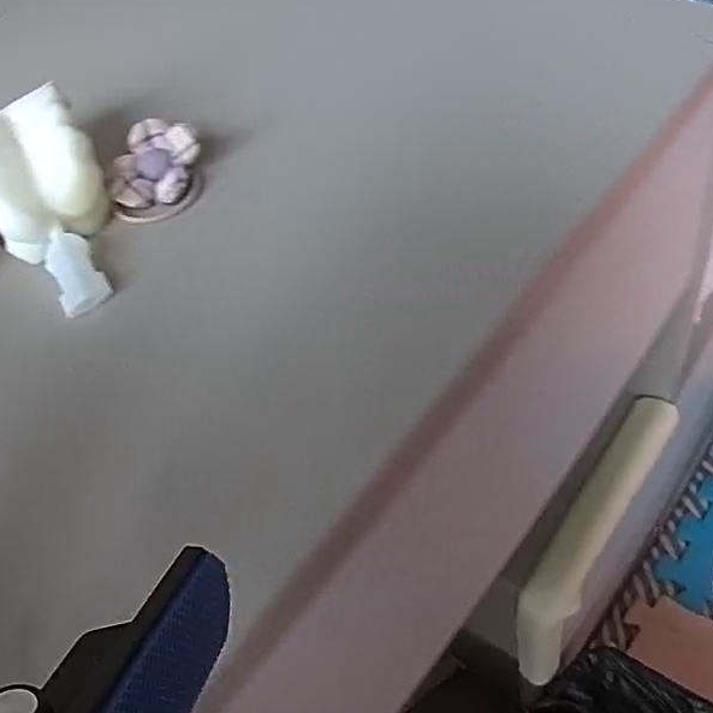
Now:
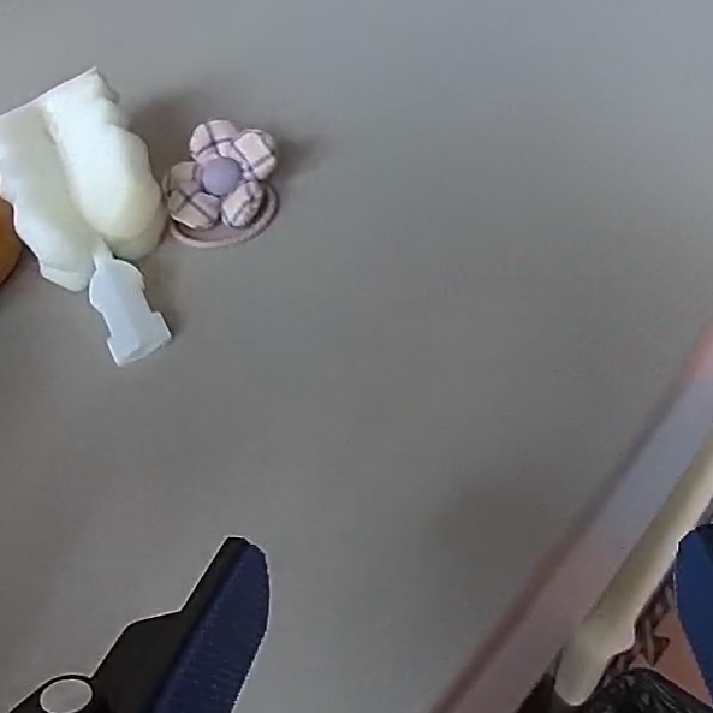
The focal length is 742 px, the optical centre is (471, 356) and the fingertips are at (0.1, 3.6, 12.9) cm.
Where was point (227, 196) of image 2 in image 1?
[159, 179]
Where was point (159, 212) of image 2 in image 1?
[103, 194]
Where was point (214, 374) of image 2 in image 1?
[146, 320]
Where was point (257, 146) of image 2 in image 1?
[183, 136]
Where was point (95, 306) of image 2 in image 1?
[51, 272]
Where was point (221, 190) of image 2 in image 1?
[155, 175]
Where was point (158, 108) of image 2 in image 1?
[105, 113]
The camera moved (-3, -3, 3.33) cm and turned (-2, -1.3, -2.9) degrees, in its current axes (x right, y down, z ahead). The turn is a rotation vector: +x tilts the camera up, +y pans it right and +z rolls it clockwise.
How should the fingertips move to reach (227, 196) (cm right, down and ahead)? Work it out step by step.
In image 1: (159, 179)
Lens distortion: too large to triangulate
Depth by eye: about 22.0 cm
Right of the camera: about -7.7 cm
Down from the camera: about -5.0 cm
Offset = (right, down, depth) - fingertips = (-7.7, -5.0, 22.0) - (0.1, 3.6, 12.9) = (-7.8, -8.6, 9.1) cm
Between the fingers? no
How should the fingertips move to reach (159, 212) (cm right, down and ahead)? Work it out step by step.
In image 1: (103, 194)
Lens distortion: too large to triangulate
Depth by eye: about 21.0 cm
Right of the camera: about -9.6 cm
Down from the camera: about -4.4 cm
Offset = (right, down, depth) - fingertips = (-9.6, -4.4, 21.0) - (0.1, 3.6, 12.9) = (-9.7, -8.0, 8.1) cm
Between the fingers? no
